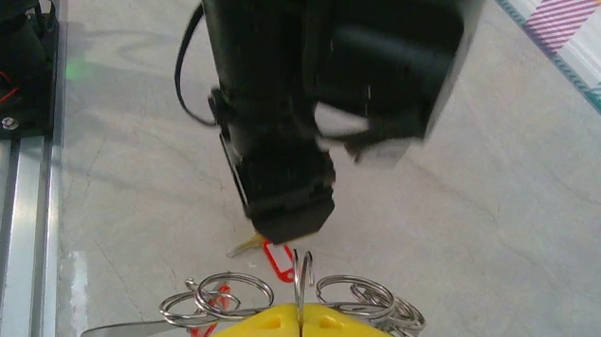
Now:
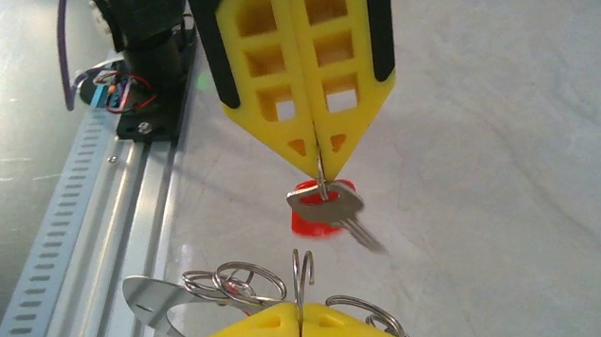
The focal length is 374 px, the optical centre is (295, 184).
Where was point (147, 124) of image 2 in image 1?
[11, 119]
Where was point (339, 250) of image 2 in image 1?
[234, 220]
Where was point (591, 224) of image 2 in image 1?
[433, 171]
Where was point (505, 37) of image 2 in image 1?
hidden
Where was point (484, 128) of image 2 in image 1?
hidden
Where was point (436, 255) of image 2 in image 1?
hidden
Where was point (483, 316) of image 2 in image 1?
[360, 256]
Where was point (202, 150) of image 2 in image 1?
[82, 141]
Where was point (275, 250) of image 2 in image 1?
[172, 229]
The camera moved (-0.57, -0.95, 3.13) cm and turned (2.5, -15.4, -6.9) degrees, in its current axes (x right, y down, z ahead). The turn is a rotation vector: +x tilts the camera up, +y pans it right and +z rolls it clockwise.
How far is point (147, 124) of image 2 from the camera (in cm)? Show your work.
In image 1: (11, 119)
Lens distortion: small
With the camera's turn undone = (11, 119) rotated by (-2.5, 15.4, 6.9) degrees = (154, 120)
Shift in x = 154 − 147 = 7 px, too small to triangulate
Depth by eye ≈ 41.1 cm
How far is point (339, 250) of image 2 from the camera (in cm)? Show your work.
In image 1: (234, 220)
Lens distortion: small
With the camera's turn undone = (234, 220) rotated by (-2.5, 15.4, 6.9) degrees = (330, 235)
Shift in y = 235 − 250 = -15 px
Pixels from centre = 235 − 184 = 51 px
Depth = (focal length × move down − pixels from centre × move ahead) / shift = (374 × (-0.95) − 51 × 3.13) / (-15) = (-355.3 − 159.63) / (-15) = -514.93 / (-15) = 34.3 cm
